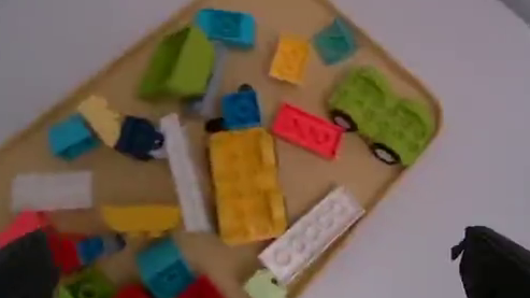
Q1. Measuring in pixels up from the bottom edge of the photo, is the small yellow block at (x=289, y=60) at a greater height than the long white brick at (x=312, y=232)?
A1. yes

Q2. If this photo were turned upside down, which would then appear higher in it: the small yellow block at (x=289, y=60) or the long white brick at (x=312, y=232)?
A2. the long white brick

